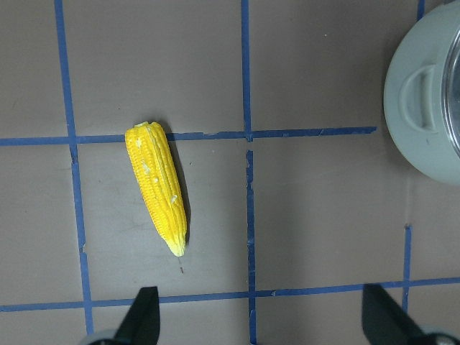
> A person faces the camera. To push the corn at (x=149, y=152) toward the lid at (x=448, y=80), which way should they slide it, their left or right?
left
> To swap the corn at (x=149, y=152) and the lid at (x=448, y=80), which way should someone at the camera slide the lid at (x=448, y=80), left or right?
left
